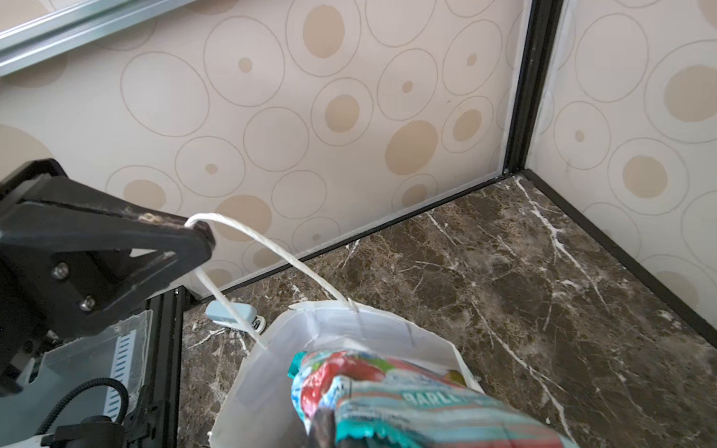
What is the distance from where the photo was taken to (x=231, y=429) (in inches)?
7.81

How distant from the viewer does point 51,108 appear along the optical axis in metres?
0.378

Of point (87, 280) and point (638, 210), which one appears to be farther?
point (638, 210)

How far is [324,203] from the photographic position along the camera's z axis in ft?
2.033

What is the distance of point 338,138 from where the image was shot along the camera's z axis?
0.544m

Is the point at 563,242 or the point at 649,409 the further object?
the point at 563,242

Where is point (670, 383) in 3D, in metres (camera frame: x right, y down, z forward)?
(0.364, 0.176, 0.391)

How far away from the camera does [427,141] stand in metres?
0.614

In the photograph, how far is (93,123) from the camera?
1.324 feet

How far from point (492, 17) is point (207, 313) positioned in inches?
24.88

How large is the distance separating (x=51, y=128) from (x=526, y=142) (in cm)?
76.8

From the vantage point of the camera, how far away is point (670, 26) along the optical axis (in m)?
0.392

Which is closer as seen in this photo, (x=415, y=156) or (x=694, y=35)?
(x=694, y=35)

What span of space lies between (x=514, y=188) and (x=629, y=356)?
308 millimetres

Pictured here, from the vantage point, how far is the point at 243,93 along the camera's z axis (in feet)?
1.470

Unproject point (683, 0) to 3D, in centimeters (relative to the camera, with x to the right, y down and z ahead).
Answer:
(34.0, -21.9, 37.4)

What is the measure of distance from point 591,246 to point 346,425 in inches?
22.58
